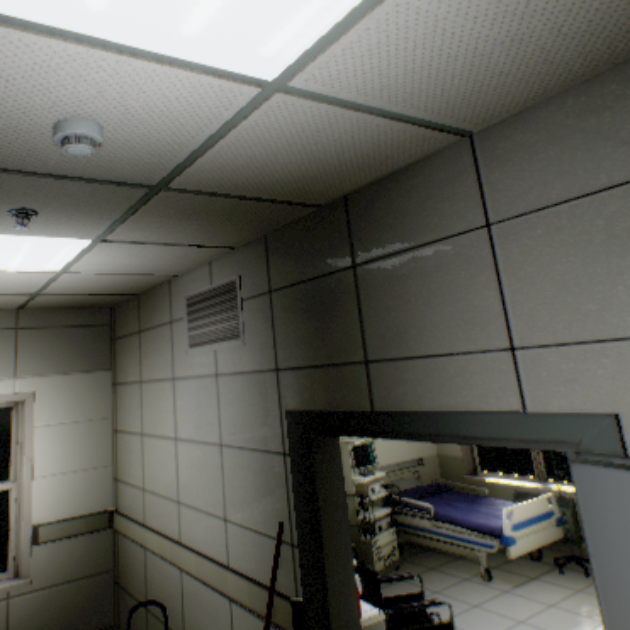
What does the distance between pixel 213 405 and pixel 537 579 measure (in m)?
4.58

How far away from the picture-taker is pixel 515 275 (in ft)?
7.07

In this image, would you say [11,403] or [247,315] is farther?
[11,403]

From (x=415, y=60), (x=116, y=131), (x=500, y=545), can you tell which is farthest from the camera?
(x=500, y=545)

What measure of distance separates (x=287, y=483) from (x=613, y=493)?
1967 millimetres

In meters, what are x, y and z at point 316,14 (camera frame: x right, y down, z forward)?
(0.00, -0.77, 1.30)

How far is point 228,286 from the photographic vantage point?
3932 mm

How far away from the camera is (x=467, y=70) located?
1.69m

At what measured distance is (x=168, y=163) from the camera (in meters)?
2.15

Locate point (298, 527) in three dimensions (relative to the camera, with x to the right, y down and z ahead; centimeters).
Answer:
(-12, 116, 330)

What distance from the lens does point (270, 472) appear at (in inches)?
140

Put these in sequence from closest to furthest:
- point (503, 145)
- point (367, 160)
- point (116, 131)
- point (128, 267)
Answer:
point (116, 131)
point (503, 145)
point (367, 160)
point (128, 267)

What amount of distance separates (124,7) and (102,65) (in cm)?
27

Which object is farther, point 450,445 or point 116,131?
point 450,445

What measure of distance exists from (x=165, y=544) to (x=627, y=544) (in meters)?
3.86

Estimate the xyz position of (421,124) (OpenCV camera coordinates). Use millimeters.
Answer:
(418, -757, 2100)

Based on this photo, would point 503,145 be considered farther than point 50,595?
No

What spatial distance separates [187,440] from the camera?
452 centimetres

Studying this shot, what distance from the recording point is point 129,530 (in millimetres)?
5455

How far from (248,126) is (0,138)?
2.88ft

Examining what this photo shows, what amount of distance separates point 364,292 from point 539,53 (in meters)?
1.43

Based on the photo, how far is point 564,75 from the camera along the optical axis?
1811 mm

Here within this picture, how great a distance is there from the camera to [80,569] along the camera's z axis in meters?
5.73
